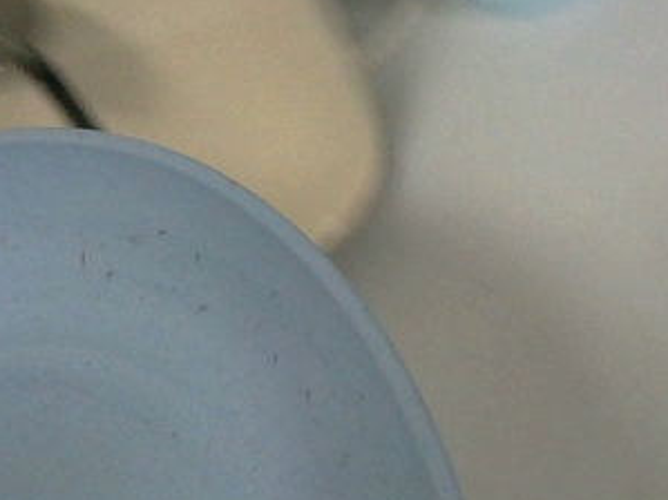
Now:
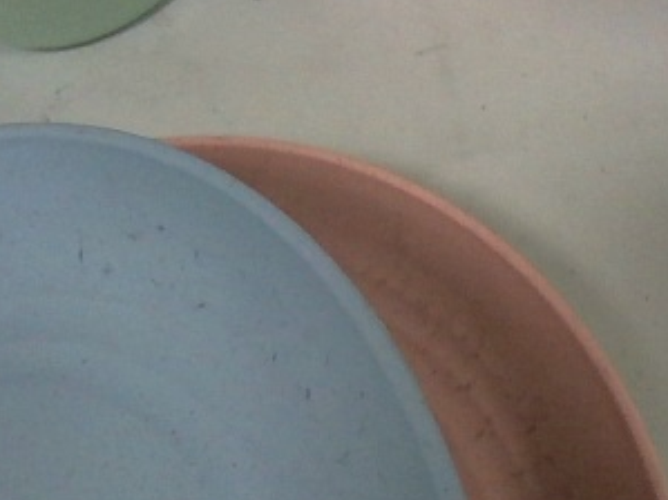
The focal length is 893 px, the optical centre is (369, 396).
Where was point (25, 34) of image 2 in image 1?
out of view
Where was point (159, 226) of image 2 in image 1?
moved
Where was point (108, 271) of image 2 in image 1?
moved
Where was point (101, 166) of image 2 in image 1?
moved
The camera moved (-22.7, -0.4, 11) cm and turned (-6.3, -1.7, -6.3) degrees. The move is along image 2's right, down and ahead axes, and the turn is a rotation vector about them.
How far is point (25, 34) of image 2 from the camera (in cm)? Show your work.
Same point in image 1: out of view, so can't triangulate
Depth ≈ 27.4 cm
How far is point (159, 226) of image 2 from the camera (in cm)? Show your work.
Same point in image 1: it moved, so can't triangulate
Depth ≈ 13.9 cm
